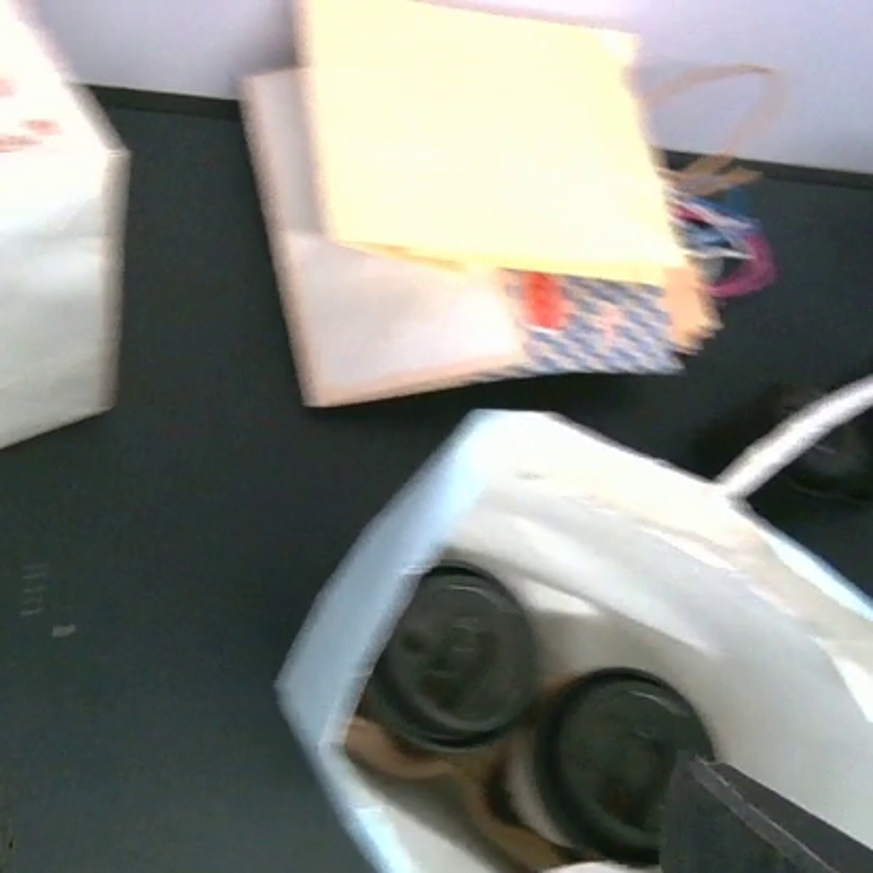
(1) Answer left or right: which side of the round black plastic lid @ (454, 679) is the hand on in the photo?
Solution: left
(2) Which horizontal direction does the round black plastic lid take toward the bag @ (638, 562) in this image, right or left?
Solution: right
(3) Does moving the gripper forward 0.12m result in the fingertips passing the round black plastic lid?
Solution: No.
